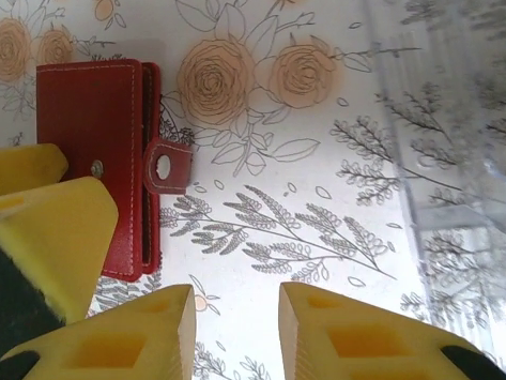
Q1. How far are the fingers' ends from the red wallet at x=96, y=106, in centimeters? No need to be exact. Return JSON.
A1. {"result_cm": 13}

